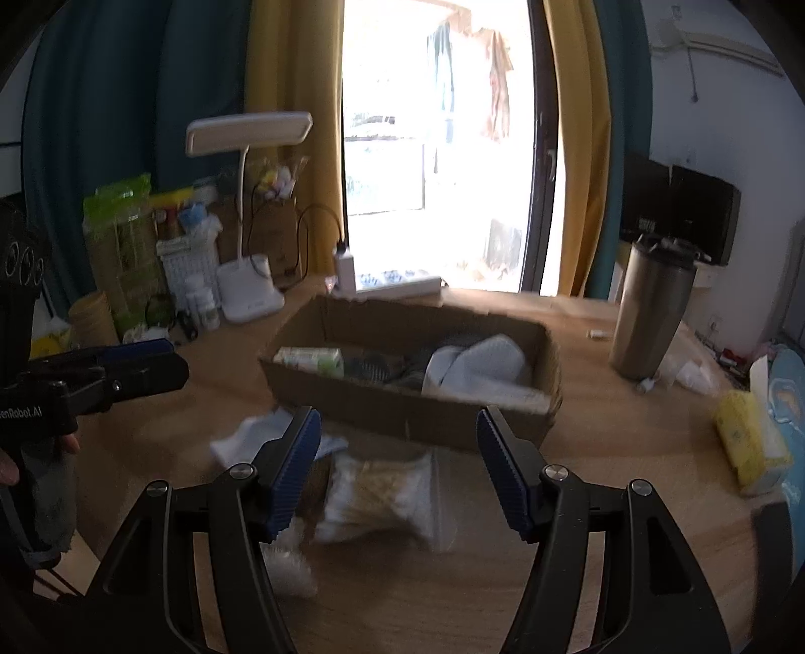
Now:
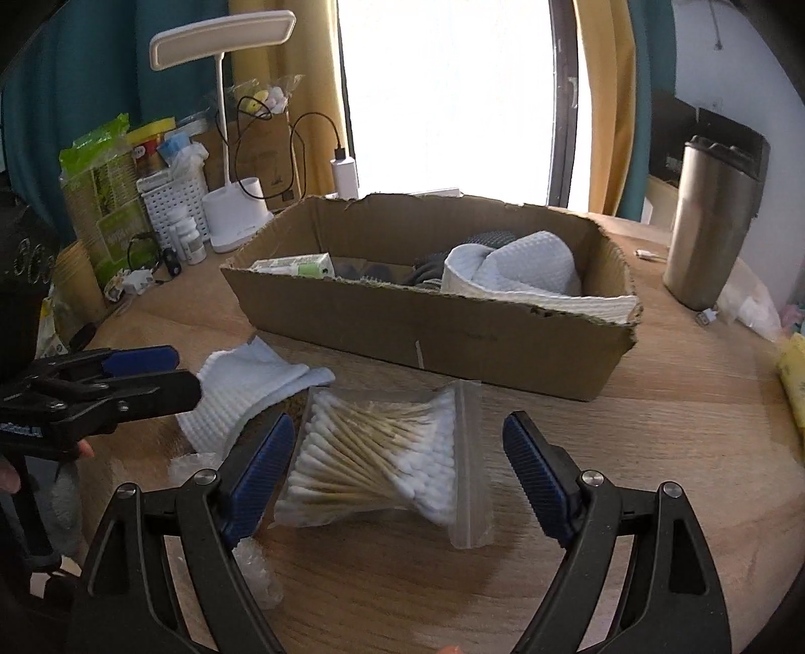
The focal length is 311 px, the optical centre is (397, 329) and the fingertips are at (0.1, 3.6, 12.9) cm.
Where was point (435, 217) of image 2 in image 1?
[420, 321]
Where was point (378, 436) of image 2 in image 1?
[382, 483]
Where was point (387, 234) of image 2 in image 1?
[382, 331]
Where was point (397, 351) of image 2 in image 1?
[391, 426]
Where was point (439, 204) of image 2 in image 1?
[424, 311]
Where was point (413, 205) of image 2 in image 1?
[403, 312]
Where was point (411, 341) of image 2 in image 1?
[401, 420]
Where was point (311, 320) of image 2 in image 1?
[328, 402]
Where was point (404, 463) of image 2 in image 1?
[399, 499]
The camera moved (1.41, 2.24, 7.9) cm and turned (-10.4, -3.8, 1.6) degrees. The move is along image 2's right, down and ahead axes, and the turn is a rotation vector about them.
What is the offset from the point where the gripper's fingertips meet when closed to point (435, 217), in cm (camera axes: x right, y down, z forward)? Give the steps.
In image 1: (420, 321)
Lens distortion: too large to triangulate
Depth by eye ≈ 23.9 cm
Right of the camera ≈ 3.1 cm
Down from the camera ≈ -9.1 cm
From the fingertips = (right, down, depth) - fingertips = (3.1, -9.1, 23.9) - (0.1, 3.6, 12.9) = (3.0, -12.7, 11.0) cm
Would closing now pinch that exact spot? no
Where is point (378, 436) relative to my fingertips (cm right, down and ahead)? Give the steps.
In image 1: (382, 483)
Lens distortion: small
Without the rotation = (382, 483) rotated by (10.4, 3.8, -1.6) degrees = (406, 418)
Shift in x = 406 - 378 = 28 px
Pixels from centre = 406 - 397 = 9 px
Depth = (focal length · move right - pixels from centre · move ahead) / shift = (311 · 1.41 - 9 · 7.9) / 28 = (438.51 - 71.1) / 28 = 367.41 / 28 = 13.1 cm
Right of the camera ≈ -0.8 cm
Down from the camera ≈ 4.7 cm
From the fingertips = (right, down, depth) - fingertips = (-0.8, 4.7, 13.1) - (0.1, 3.6, 12.9) = (-0.9, 1.1, 0.2) cm
Would closing now pinch that exact spot? maybe
